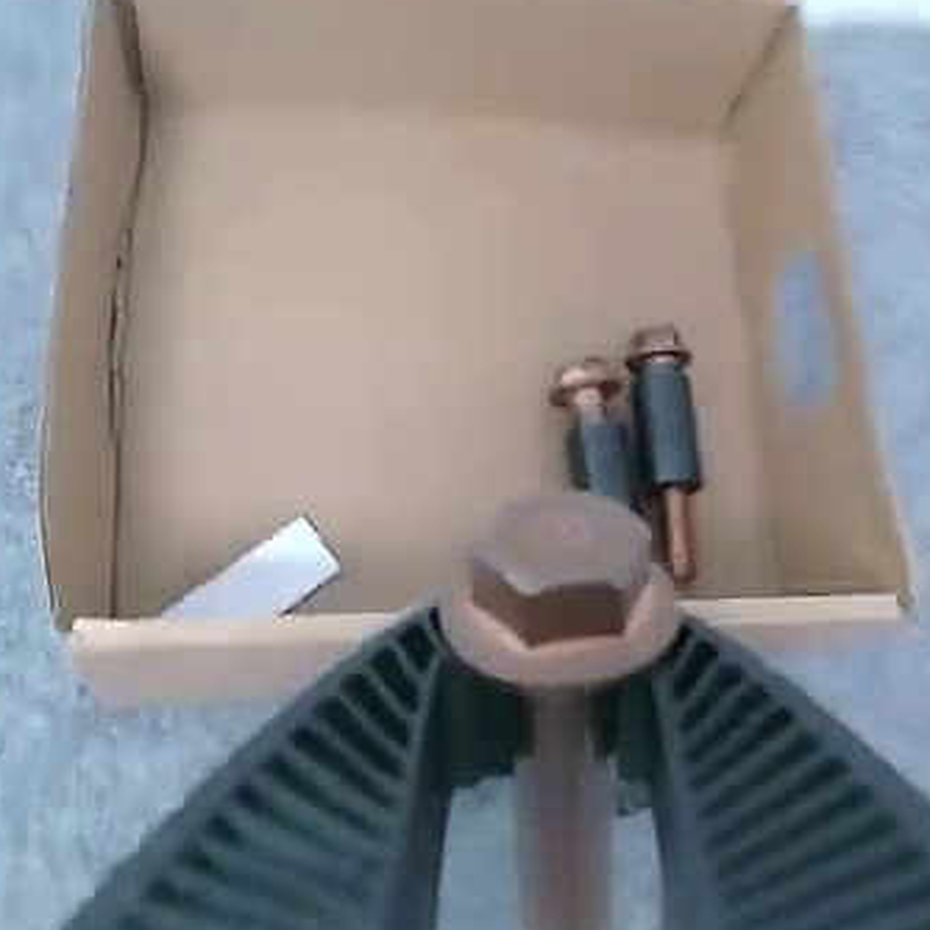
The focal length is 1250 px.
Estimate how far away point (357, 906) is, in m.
0.084
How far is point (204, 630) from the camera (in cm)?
25.8
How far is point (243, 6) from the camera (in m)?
0.349
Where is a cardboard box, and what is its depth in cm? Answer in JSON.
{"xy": [385, 176], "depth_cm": 39.0}
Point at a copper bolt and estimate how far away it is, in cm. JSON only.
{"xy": [563, 608], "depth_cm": 10.5}
